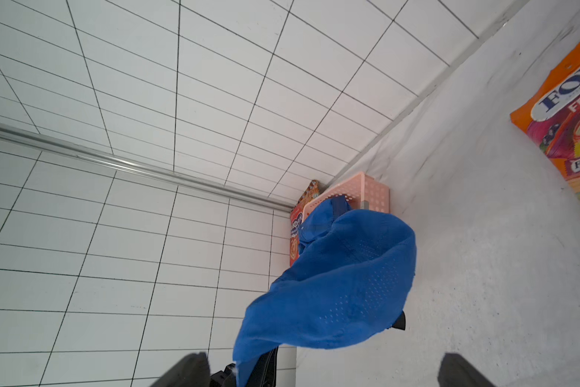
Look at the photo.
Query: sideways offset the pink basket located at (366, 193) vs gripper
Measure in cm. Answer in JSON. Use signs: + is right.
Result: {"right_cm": 8.3}
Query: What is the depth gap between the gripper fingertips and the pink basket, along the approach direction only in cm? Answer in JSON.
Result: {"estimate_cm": 41.0}
